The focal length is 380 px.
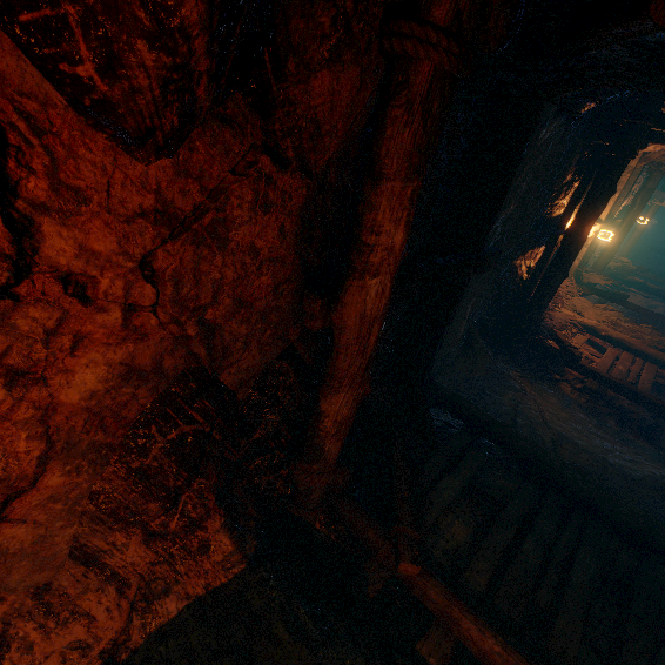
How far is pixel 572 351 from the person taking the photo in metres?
7.52

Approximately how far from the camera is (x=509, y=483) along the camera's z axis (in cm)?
492

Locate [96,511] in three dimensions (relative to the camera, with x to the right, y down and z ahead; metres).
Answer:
(-1.70, 1.30, 2.69)

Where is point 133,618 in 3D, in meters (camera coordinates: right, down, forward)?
(-1.52, 2.19, 2.80)

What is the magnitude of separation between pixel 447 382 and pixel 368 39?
5.82 meters

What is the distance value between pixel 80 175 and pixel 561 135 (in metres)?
6.46

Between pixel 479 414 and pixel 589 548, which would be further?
pixel 479 414

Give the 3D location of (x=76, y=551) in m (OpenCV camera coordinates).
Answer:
(-1.88, 1.62, 2.72)

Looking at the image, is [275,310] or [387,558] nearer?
[275,310]

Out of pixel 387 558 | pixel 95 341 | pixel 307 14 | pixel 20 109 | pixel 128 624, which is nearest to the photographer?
pixel 20 109

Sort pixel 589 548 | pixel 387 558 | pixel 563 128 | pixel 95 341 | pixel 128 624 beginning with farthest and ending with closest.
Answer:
1. pixel 563 128
2. pixel 589 548
3. pixel 387 558
4. pixel 128 624
5. pixel 95 341

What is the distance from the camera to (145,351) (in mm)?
2440

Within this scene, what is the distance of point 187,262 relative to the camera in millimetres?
2305

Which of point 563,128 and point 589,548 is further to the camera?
point 563,128

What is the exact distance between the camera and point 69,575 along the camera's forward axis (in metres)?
2.74

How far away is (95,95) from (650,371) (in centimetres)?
1067

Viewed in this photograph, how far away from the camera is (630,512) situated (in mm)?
4257

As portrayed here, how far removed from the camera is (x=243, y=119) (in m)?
2.10

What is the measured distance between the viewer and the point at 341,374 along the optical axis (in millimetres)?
2729

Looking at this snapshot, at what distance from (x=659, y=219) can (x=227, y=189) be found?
3388cm

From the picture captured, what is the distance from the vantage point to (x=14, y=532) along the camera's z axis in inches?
93.5

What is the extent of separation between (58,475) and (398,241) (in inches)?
100

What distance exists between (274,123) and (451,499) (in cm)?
411
